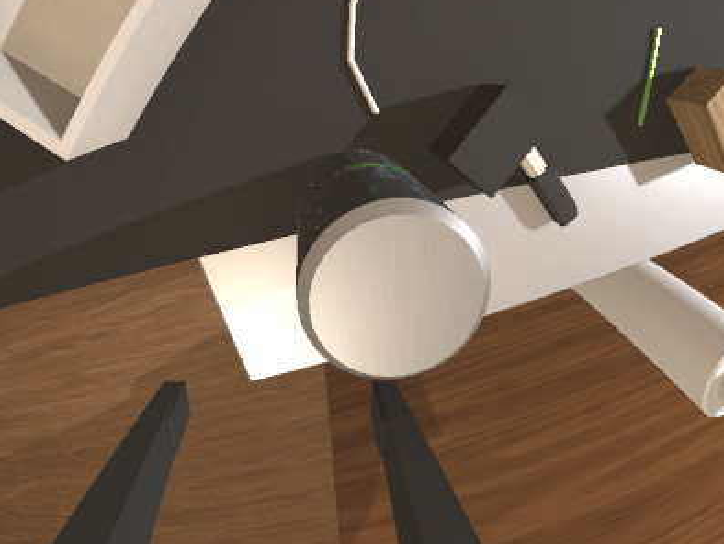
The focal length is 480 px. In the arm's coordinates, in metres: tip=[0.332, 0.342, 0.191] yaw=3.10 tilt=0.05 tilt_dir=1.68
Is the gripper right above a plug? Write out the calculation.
Plug: at (548, 188)
Spot straight below the gripper: (286, 272)
Error right in the image ≈ 0.151 m
Error up in the image ≈ 0.056 m
Image right, in the arm's axes = (cos(yaw), sin(yaw)) = (cos(3.10), sin(3.10)) = (-0.999, 0.042)
Image up, in the arm's axes = (-sin(yaw), cos(yaw)) = (-0.042, -0.999)
Move = error right · image right + error up · image up = 0.151 · (-0.999, 0.042) + 0.056 · (-0.042, -0.999) = (-0.153, -0.050) m
Target = tip + move = (0.332, 0.342) + (-0.153, -0.050) = (0.179, 0.292) m
Distance to move = √((-0.153)² + (-0.050)²) = 0.161 m
Lined up (within 0.02 m)? 0.161 ≥ 0.02, so no
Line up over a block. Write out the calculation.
Block: at (489, 136)
Spot straight below the gripper: (286, 272)
Error right in the image ≈ 0.101 m
Error up in the image ≈ 0.085 m
Image right, in the arm's axes = (cos(yaw), sin(yaw)) = (cos(3.10), sin(3.10)) = (-0.999, 0.042)
Image up, in the arm's axes = (-sin(yaw), cos(yaw)) = (-0.042, -0.999)
Move = error right · image right + error up · image up = 0.101 · (-0.999, 0.042) + 0.085 · (-0.042, -0.999) = (-0.104, -0.081) m
Target = tip + move = (0.332, 0.342) + (-0.104, -0.081) = (0.228, 0.261) m
Distance to move = √((-0.104)² + (-0.081)²) = 0.132 m
Lined up before the move (within 0.02 m)? 0.132 ≥ 0.02, so no
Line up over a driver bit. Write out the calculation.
Driver bit: at (649, 76)
Spot straight below the gripper: (286, 272)
Error right in the image ≈ 0.229 m
Error up in the image ≈ 0.132 m
Image right, in the arm's axes = (cos(yaw), sin(yaw)) = (cos(3.10), sin(3.10)) = (-0.999, 0.042)
Image up, in the arm's axes = (-sin(yaw), cos(yaw)) = (-0.042, -0.999)
Move = error right · image right + error up · image up = 0.229 · (-0.999, 0.042) + 0.132 · (-0.042, -0.999) = (-0.234, -0.122) m
Target = tip + move = (0.332, 0.342) + (-0.234, -0.122) = (0.098, 0.220) m
Distance to move = √((-0.234)² + (-0.122)²) = 0.264 m
Lined up before the move (within 0.02 m)? 0.264 ≥ 0.02, so no
